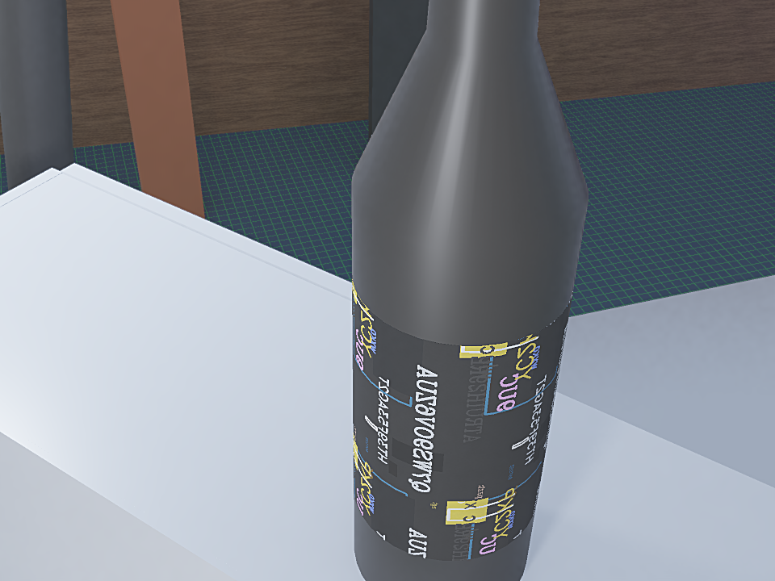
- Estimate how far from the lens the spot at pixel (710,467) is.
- 46.7 cm
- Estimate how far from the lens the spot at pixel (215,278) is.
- 57.6 cm
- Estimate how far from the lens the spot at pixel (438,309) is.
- 29.9 cm
